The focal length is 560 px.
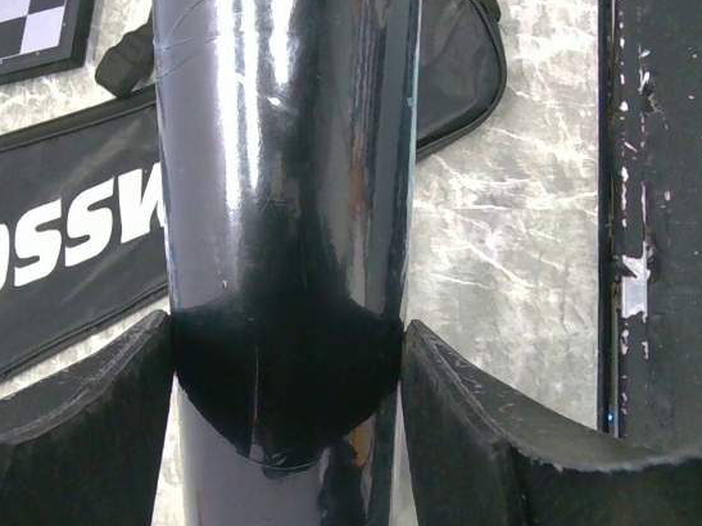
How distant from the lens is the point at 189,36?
0.113m

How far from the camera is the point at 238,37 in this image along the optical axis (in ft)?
0.359

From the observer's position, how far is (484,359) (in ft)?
0.907

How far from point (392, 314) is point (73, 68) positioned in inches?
15.21

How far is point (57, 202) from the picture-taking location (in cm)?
36.7

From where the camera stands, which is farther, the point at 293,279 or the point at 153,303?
the point at 153,303

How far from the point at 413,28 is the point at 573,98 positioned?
207 mm

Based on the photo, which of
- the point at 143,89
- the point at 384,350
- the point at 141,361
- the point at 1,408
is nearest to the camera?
the point at 1,408

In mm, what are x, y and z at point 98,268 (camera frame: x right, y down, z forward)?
(-163, 4, 345)

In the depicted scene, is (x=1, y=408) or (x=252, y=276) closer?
(x=1, y=408)

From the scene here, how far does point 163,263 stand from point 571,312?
0.752 ft

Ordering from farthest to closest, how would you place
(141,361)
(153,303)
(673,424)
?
1. (153,303)
2. (673,424)
3. (141,361)

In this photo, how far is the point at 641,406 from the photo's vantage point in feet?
0.830

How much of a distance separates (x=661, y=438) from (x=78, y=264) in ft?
1.109

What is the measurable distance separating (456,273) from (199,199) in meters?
0.194

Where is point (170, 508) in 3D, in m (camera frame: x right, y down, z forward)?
(-0.099, 0.135, 0.295)

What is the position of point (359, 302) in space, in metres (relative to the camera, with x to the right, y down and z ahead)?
(0.002, 0.009, 0.126)

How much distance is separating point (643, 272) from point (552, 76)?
0.117 metres

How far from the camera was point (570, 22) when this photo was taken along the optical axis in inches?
12.39

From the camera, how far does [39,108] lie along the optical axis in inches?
16.10

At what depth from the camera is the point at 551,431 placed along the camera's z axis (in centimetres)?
7.9

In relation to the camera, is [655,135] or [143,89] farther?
[143,89]

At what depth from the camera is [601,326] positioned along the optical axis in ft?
0.878
